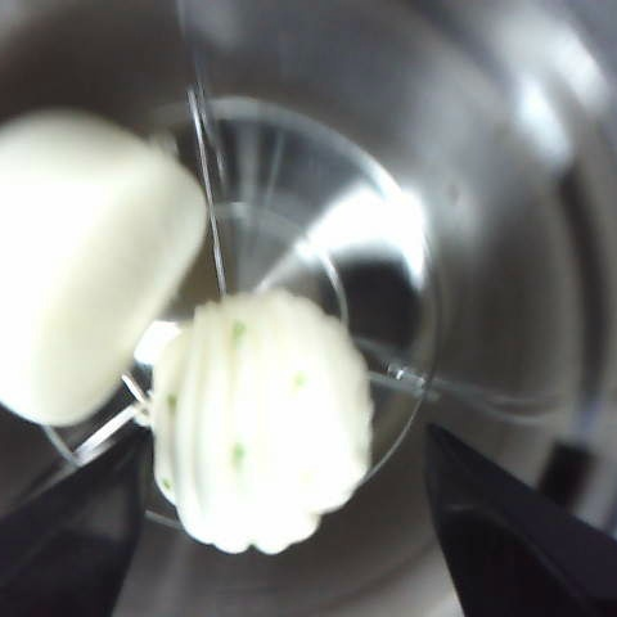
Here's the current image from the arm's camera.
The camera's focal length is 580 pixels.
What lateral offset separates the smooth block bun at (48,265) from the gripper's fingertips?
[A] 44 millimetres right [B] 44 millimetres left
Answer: B
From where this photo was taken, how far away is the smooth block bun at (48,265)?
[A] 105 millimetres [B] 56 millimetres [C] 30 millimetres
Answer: A
